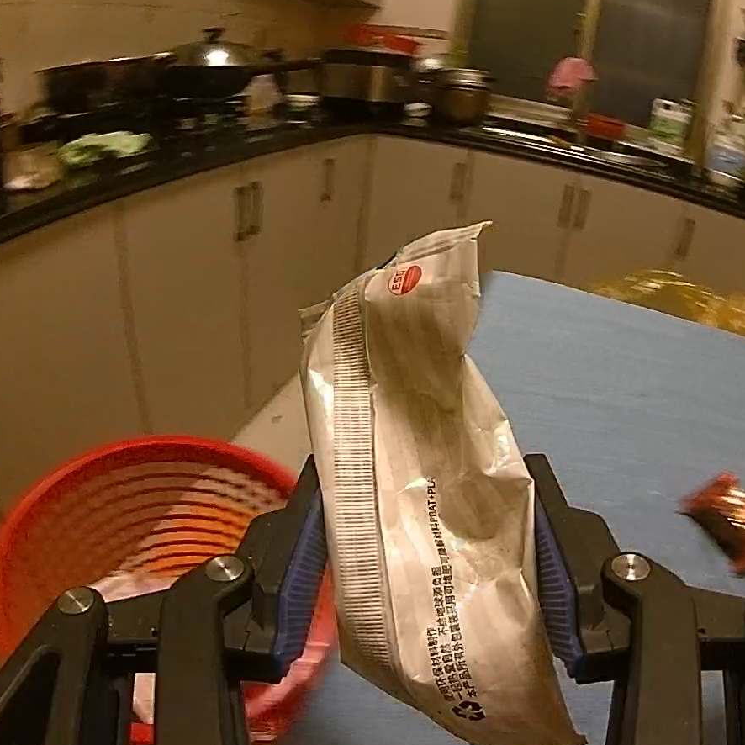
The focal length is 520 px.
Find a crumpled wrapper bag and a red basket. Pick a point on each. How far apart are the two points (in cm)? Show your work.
Crumpled wrapper bag: pixel (432, 473), depth ≈ 10.6 cm
Red basket: pixel (129, 515), depth ≈ 30.2 cm
Difference in the image plane ≈ 23.1 cm
Depth difference = 30.2 - 10.6 = 19.6 cm
Straight-line distance = √(difference in the image plane² + depth difference²) = √(23.1² + 19.6²) = 30.3 cm
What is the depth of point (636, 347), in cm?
55.0
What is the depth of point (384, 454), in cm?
10.8
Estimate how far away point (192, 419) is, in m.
1.100
